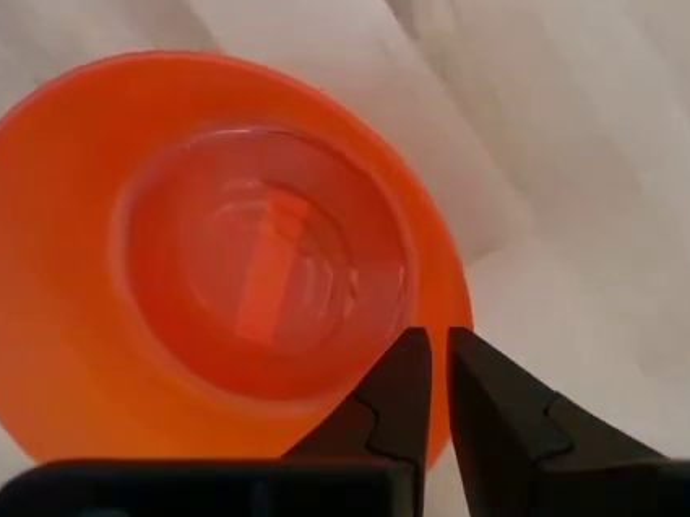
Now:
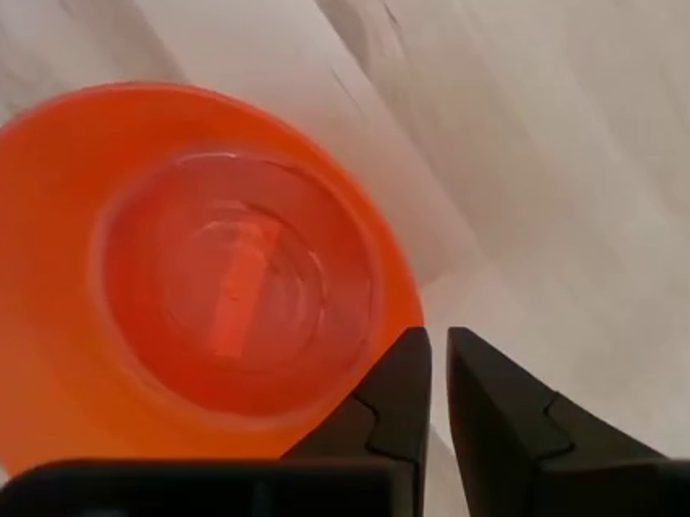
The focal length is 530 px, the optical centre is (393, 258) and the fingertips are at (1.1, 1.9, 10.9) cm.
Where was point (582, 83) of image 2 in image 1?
[649, 43]
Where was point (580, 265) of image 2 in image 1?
[638, 240]
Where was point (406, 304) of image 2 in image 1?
[446, 283]
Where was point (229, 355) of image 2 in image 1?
[257, 339]
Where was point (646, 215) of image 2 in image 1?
out of view
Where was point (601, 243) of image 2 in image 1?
[662, 217]
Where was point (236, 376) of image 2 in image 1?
[264, 360]
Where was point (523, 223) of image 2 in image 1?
[578, 195]
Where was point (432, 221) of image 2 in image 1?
[480, 194]
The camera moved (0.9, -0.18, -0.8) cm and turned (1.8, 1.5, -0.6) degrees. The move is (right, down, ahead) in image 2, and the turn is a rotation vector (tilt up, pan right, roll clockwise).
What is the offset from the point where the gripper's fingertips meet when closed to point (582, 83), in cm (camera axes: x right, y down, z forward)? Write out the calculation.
Match in image 1: (649, 43)
Lens distortion: small
Corrected for the turn = (649, 43) rotated by (-1.8, -1.5, 0.6) degrees = (631, 67)
Shift in x = 631 - 582 = 49 px
Pixels from centre = 631 - 393 = 238 px
Depth = (focal length × move right - pixels from centre × move ahead) / shift = (530 × 0.9 - 238 × (-0.8)) / 49 = (477 - (-190.4)) / 49 = 667.4 / 49 = 13.6 cm
Right of the camera = (x - centre x) × depth / focal length = (582 - 393) × 13.6 / 530 = 4.8 cm
Down from the camera = (y - centre y) × depth / focal length = (83 - 258) × 13.6 / 530 = -4.5 cm
From the fingertips = (right, down, depth) - fingertips = (4.8, -4.5, 13.6) - (1.1, 1.9, 10.9) = (3.7, -6.4, 2.7) cm
Between the fingers? no
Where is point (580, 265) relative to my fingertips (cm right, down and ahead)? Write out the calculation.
Match in image 1: (638, 240)
Lens distortion: small
Corrected for the turn = (638, 240) rotated by (-1.8, -1.5, 0.6) degrees = (621, 259)
Shift in x = 621 - 580 = 41 px
Pixels from centre = 621 - 393 = 228 px
Depth = (focal length × move right - pixels from centre × move ahead) / shift = (530 × 0.9 - 228 × (-0.8)) / 41 = (477 - (-182.4)) / 41 = 659.4 / 41 = 16.1 cm
Right of the camera = (x - centre x) × depth / focal length = (580 - 393) × 16.1 / 530 = 5.7 cm
Down from the camera = (y - centre y) × depth / focal length = (265 - 258) × 16.1 / 530 = 0.2 cm
From the fingertips = (right, down, depth) - fingertips = (5.7, 0.2, 16.1) - (1.1, 1.9, 10.9) = (4.6, -1.7, 5.2) cm
Between the fingers? no
